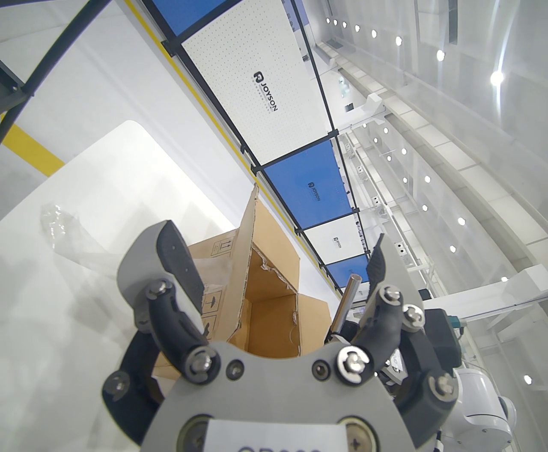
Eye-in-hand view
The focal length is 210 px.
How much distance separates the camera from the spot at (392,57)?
5.886 m.
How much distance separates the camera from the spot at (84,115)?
0.990 m.
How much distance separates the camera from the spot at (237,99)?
2.180 m.
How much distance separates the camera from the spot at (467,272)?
5.416 m.
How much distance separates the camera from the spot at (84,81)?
1.034 m.
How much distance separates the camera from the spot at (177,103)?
1.748 m.
